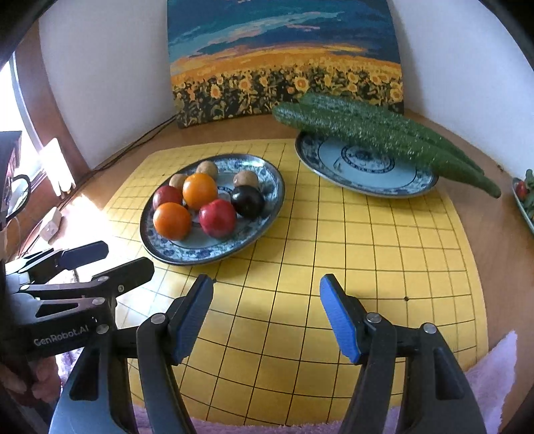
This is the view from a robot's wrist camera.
<question>Suppose the dark fruit seen at 247,201 and the sunflower painting seen at 242,57 were shifted, keeping their distances from the camera, so it looked straight through both. Which would be in front, the sunflower painting seen at 242,57 or the dark fruit seen at 247,201?
(a) the dark fruit (b) the sunflower painting</question>
<answer>(a)</answer>
<question>If the camera were focused on the dark fruit seen at 247,201, would switching to the sunflower painting seen at 242,57 mean focusing farther away?
(a) yes (b) no</question>
<answer>(a)</answer>
